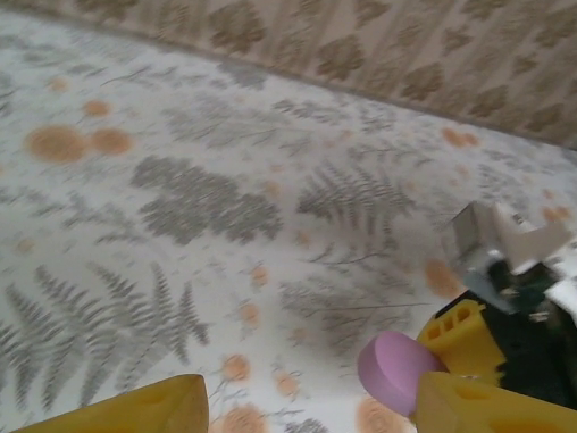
Tell me: pixel (x=76, y=52) or pixel (x=441, y=58), which is nearer the camera?
Pixel (x=76, y=52), by the look of it.
